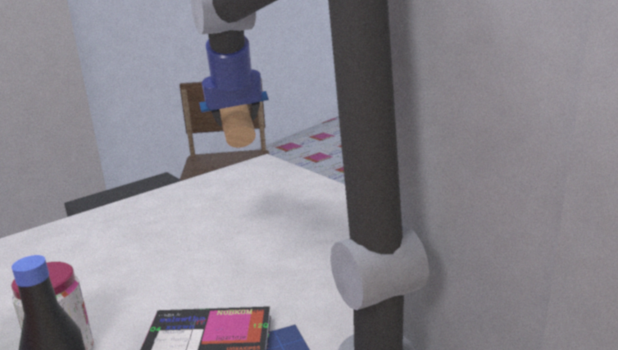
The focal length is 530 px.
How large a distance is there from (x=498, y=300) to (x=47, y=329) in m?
0.468

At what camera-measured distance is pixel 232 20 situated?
81.1cm

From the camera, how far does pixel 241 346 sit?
0.708 metres

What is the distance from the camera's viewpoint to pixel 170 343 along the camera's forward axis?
71.9cm

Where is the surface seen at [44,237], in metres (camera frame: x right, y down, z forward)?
(-0.531, 0.125, 1.066)

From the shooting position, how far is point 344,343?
26.89 inches

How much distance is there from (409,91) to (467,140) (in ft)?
0.298

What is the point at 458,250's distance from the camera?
23.90 inches

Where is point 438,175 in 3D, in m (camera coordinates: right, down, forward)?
(0.145, 0.000, 0.601)

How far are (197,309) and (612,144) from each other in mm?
587

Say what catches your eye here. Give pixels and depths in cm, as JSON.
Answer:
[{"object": "bottle", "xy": [46, 321], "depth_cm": 52.5}, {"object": "cylinder", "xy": [238, 126], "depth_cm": 100.3}]

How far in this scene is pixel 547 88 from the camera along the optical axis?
0.471 meters

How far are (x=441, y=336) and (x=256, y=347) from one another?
9.40 inches

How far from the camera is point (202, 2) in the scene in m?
0.796

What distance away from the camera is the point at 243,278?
89.6cm
